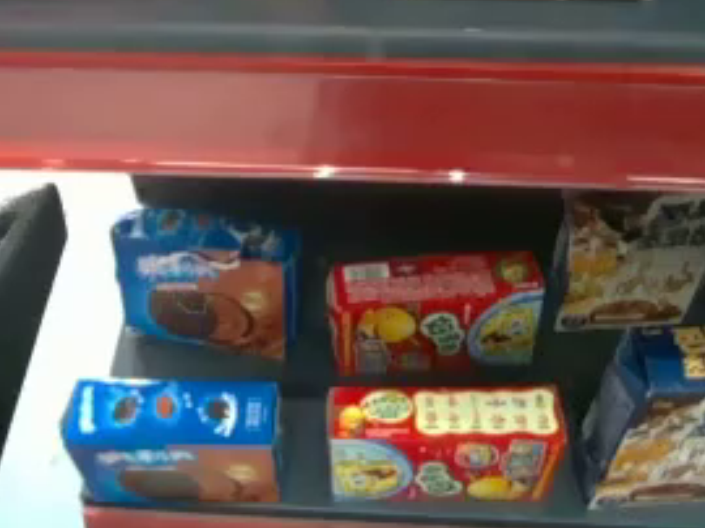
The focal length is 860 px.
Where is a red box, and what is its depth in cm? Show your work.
Pixel: (437, 312)
Edges: (330, 317), (539, 309)
Size in pixels = √((539 - 330)² + (317 - 309)²) = 209 px
Real size ≈ 15.1 cm
Depth = focal length · real size / size in pixels = 860 · 15.1 / 209 = 62.1 cm
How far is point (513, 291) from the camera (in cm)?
60.9
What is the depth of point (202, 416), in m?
0.544
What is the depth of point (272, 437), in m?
0.541
